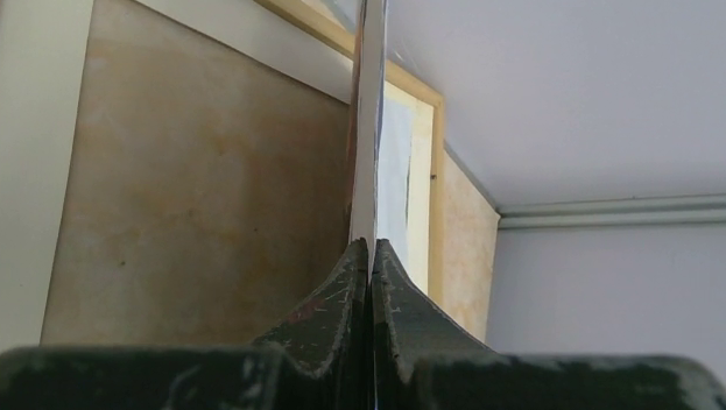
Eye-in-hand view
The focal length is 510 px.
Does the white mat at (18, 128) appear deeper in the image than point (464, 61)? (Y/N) N
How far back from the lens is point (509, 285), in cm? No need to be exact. 70 centimeters, roughly.
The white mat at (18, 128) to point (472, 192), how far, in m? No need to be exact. Just about 0.49 meters.
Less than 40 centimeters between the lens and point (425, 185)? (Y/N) N
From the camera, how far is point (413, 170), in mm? Close to 492 millimeters.
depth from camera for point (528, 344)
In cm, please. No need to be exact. Approximately 65 centimeters.
